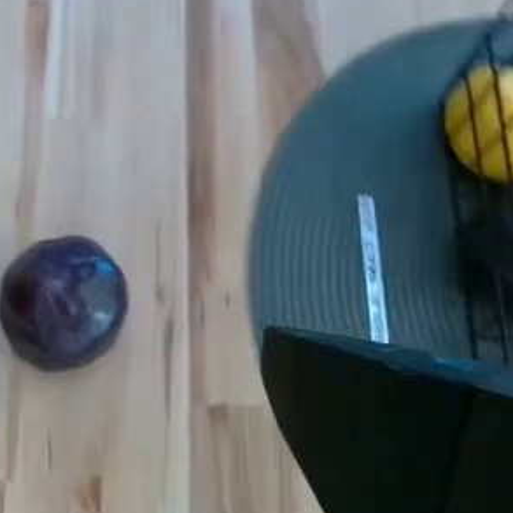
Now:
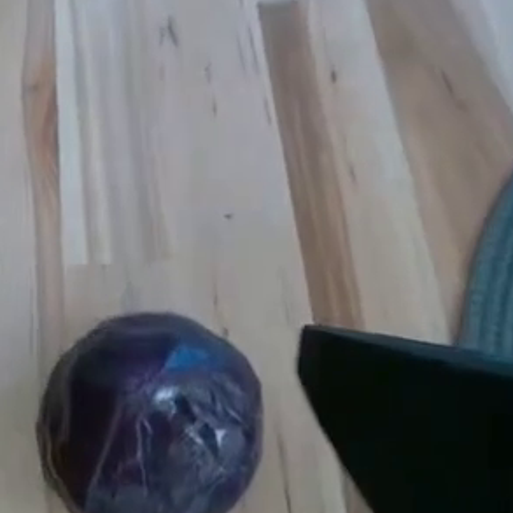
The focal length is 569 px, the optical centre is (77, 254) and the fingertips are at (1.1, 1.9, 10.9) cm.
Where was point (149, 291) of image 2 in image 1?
[93, 146]
